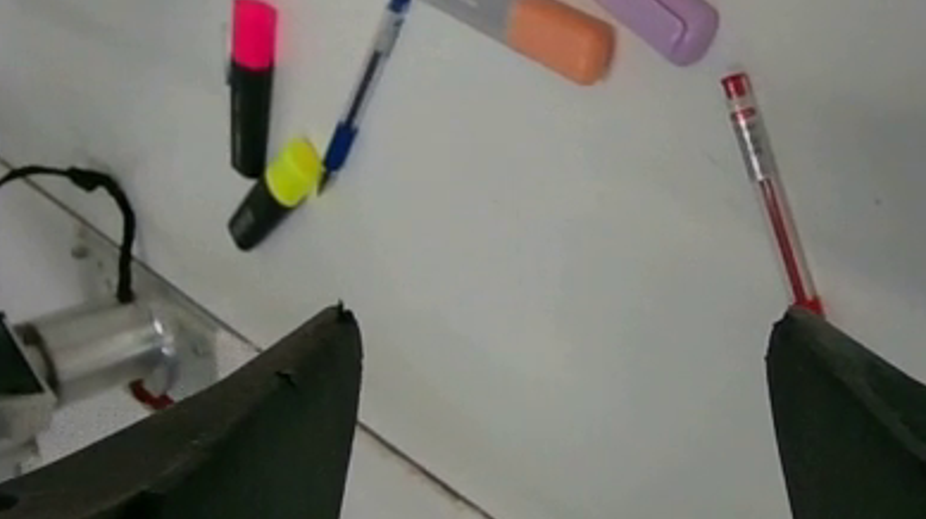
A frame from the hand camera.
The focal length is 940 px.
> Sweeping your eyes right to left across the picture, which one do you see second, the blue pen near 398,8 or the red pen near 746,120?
the blue pen
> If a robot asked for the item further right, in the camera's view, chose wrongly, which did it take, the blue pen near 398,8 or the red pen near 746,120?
the blue pen
